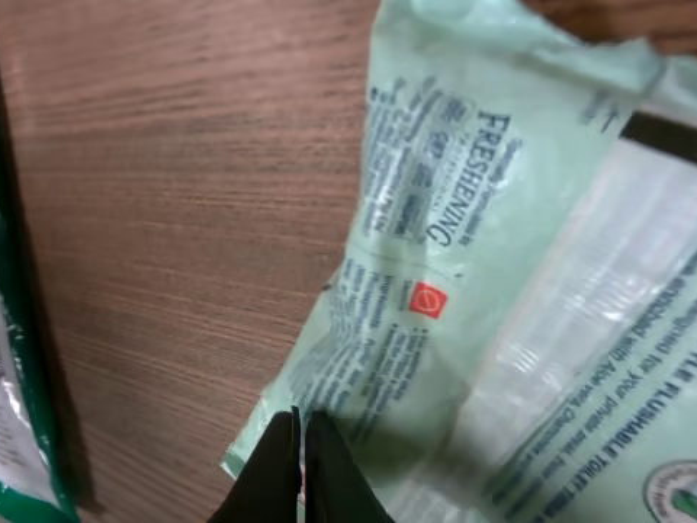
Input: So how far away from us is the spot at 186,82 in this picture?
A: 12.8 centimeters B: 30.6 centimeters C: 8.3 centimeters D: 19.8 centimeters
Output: A
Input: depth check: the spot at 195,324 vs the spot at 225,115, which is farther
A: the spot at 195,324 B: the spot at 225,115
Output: A
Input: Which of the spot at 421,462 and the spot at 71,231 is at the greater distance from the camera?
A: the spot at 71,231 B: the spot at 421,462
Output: A
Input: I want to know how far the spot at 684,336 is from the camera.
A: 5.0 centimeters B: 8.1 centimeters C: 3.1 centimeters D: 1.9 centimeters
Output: B
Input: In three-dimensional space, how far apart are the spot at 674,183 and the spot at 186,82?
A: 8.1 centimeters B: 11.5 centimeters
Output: B
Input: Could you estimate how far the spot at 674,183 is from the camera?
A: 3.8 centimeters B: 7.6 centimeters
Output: B
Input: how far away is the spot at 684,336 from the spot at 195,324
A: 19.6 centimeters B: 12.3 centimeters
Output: B
